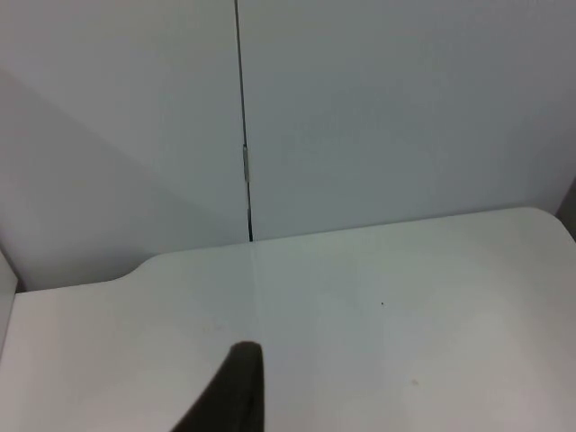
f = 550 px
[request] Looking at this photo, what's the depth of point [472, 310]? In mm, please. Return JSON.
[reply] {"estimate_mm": 602}
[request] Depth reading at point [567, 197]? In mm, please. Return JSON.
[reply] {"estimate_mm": 730}
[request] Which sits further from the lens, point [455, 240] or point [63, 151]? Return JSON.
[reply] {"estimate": "point [455, 240]"}
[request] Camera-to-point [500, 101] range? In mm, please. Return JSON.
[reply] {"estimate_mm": 576}
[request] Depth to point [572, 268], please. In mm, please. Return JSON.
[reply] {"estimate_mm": 645}
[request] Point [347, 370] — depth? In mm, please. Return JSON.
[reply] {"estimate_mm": 551}
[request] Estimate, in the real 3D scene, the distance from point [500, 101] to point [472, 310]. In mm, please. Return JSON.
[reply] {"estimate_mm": 225}
